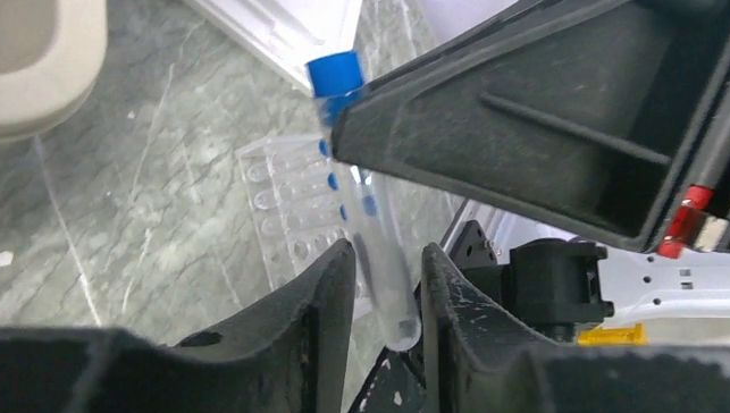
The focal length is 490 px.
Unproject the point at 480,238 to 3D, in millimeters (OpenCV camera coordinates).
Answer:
(134, 37, 555)

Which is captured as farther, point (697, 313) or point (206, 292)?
point (697, 313)

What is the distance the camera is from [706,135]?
108 millimetres

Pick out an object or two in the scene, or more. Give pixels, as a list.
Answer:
- clear vial tray [285, 202]

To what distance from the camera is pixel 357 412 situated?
374mm

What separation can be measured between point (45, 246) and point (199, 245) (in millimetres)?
79

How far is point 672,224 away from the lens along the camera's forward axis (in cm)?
11.7

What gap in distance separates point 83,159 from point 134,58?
0.071 m

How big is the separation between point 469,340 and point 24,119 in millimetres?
111

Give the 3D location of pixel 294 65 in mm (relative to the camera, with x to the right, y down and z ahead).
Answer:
(-53, -108, 377)

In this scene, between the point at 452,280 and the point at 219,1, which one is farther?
the point at 219,1

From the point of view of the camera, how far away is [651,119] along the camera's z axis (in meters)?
0.116

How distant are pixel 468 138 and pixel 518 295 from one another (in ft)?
1.065

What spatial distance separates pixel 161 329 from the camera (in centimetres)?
27.9

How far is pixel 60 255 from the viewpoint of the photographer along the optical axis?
0.250 metres

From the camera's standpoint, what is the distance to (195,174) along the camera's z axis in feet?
1.025

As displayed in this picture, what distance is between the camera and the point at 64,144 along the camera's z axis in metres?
0.260

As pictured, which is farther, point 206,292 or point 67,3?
point 206,292
